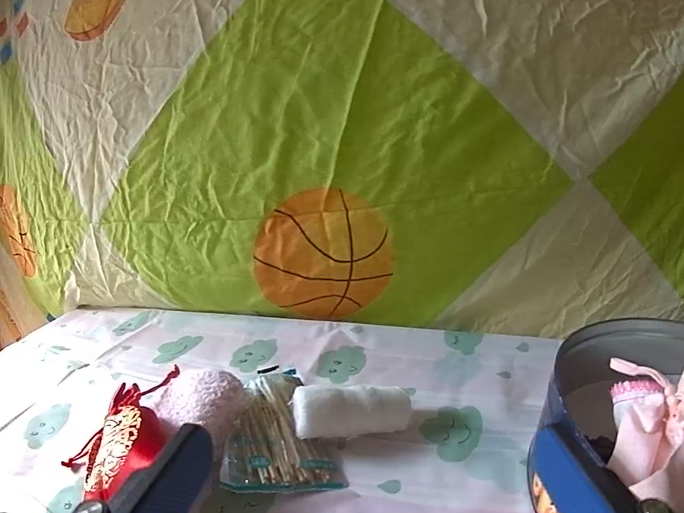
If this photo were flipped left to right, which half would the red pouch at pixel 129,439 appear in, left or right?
Right
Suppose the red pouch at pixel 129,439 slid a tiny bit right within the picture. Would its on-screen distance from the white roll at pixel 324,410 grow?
No
